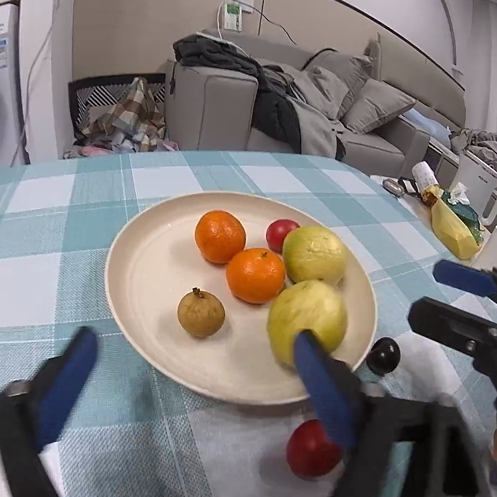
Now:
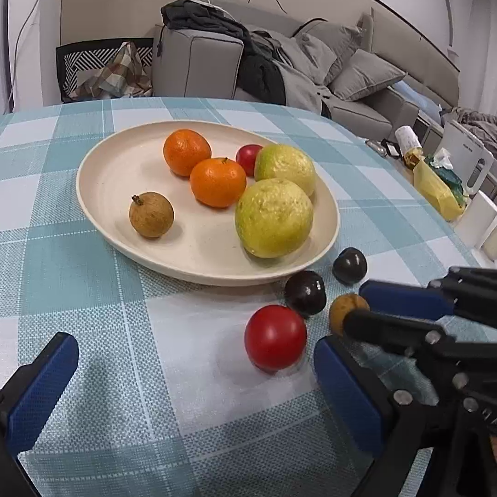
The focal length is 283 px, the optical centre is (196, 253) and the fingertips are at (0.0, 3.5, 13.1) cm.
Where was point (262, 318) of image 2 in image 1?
[302, 433]
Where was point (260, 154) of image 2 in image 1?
[292, 234]
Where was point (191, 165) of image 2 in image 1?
[226, 256]
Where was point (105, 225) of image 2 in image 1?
[139, 335]
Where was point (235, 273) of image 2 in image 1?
[276, 395]
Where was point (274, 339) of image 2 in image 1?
[313, 451]
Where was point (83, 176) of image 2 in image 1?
[112, 265]
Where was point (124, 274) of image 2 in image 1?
[166, 395]
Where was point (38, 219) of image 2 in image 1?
[64, 314]
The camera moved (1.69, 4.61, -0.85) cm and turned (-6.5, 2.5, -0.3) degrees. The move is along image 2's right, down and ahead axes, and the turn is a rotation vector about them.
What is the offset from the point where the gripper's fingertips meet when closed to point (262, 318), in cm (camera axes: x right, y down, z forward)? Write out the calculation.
Match in image 1: (302, 433)
Lens distortion: too large to triangulate
Estimated depth ≈ 13.0 cm
Right of the camera = (x - centre x) × depth / focal length = (262 - 196) × 13.0 / 283 = 3.0 cm
Down from the camera = (y - centre y) × depth / focal length = (318 - 253) × 13.0 / 283 = 3.0 cm
From the fingertips = (right, down, depth) - fingertips = (3.0, 3.0, 13.0) - (0.0, 3.5, 13.1) = (3.0, -0.5, -0.1) cm
Between the fingers? maybe
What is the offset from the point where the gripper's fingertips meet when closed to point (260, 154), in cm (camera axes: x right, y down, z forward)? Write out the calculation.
Match in image 1: (292, 234)
Lens distortion: too large to triangulate
Estimated depth ≈ 21.6 cm
Right of the camera ≈ 5.2 cm
Down from the camera ≈ -8.1 cm
From the fingertips = (right, down, depth) - fingertips = (5.2, -8.1, 21.6) - (0.0, 3.5, 13.1) = (5.2, -11.6, 8.5) cm
Between the fingers? no
